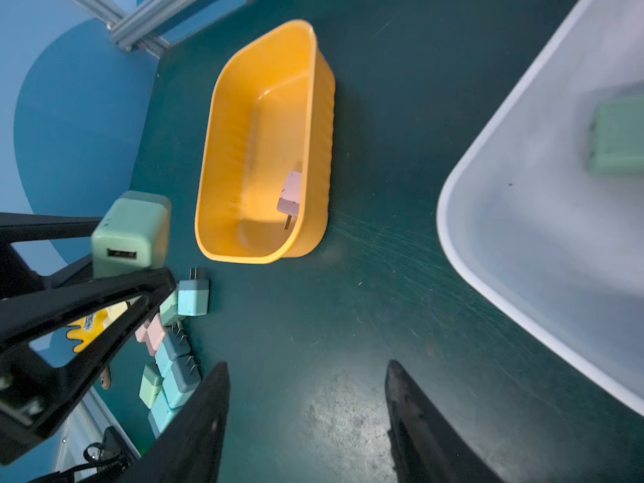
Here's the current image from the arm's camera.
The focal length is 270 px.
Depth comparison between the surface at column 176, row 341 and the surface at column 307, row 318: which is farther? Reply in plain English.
I think the surface at column 176, row 341.
